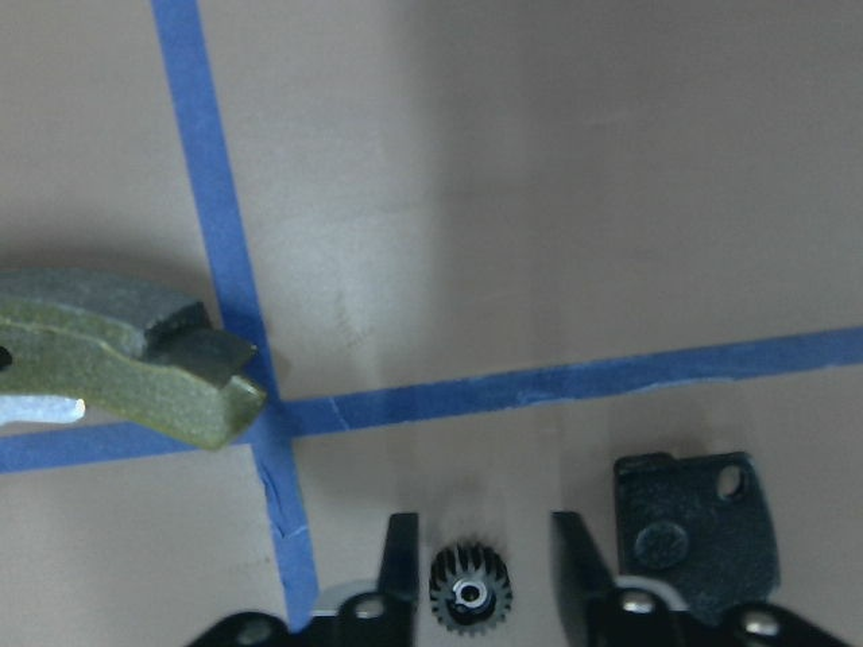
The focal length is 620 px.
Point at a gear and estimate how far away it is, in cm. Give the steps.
Position in the image: (468, 582)
Edges: (430, 589), (510, 589)
Apparent size = 510 - 430 = 80 px
Real size ≈ 2.1 cm
Depth = focal length × real size / apparent size = 620 × 2.1 / 80 = 16.3 cm
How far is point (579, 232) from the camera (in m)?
0.151
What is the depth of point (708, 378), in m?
0.161
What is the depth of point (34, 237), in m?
0.147
